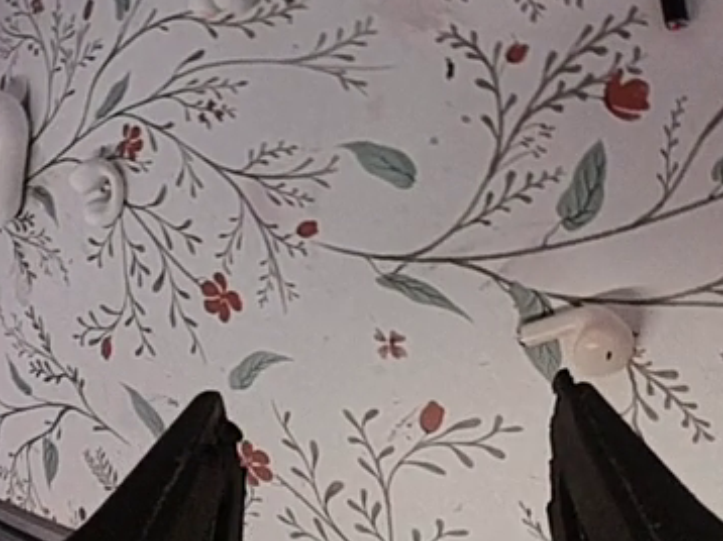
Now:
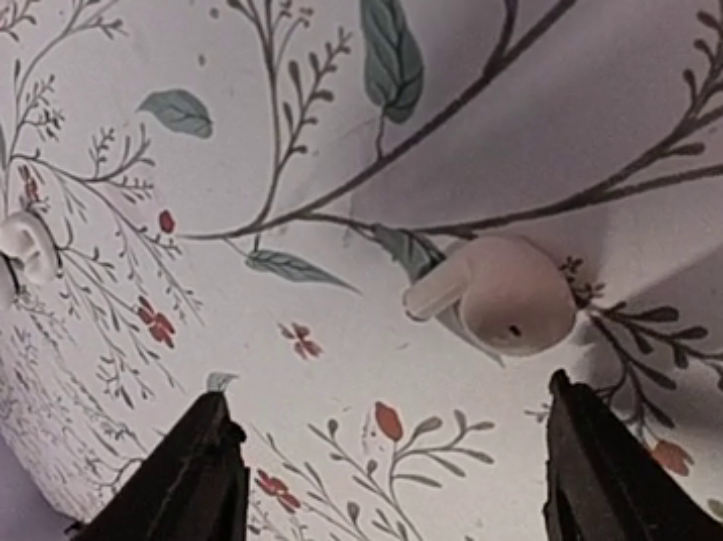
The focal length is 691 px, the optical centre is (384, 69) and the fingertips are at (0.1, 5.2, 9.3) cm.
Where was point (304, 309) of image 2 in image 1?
[411, 323]
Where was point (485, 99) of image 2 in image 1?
[628, 235]
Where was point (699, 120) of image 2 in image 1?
out of view
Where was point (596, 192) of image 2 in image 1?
[664, 300]
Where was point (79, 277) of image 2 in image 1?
[138, 235]
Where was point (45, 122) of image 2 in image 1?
[203, 108]
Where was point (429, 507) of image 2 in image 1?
[421, 491]
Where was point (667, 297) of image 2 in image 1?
[676, 365]
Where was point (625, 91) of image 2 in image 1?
[700, 255]
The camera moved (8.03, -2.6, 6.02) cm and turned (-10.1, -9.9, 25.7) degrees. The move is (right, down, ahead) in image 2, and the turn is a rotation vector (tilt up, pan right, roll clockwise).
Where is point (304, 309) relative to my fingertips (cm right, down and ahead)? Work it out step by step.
In image 1: (411, 323)
Lens distortion: small
Without the rotation = (411, 323) rotated by (10.1, 9.9, -25.7) degrees = (606, 139)
Shift in x = 606 − 304 = 302 px
Pixels from centre = 606 − 384 = 222 px
Depth = (focal length × move right − pixels from centre × move ahead) / shift = (691 × 8.03 − 222 × 6.02) / 302 = (5548.73 − 1336.44) / 302 = 4212.29 / 302 = 13.9 cm
Right of the camera ≈ -1.7 cm
Down from the camera ≈ 5.1 cm
From the fingertips = (right, down, depth) − fingertips = (-1.7, 5.1, 13.9) − (0.1, 5.2, 9.3) = (-1.8, -0.1, 4.6) cm
Between the fingers? no
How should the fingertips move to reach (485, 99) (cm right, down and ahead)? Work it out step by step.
In image 1: (628, 235)
Lens distortion: too large to triangulate
Depth ≈ 9.1 cm
Right of the camera = (x − centre x) × depth / focal length = (485 − 384) × 9.1 / 691 = 1.3 cm
Down from the camera = (y − centre y) × depth / focal length = (99 − 69) × 9.1 / 691 = 0.4 cm
From the fingertips = (right, down, depth) − fingertips = (1.3, 0.4, 9.1) − (0.1, 5.2, 9.3) = (1.2, -4.8, -0.2) cm
Between the fingers? no
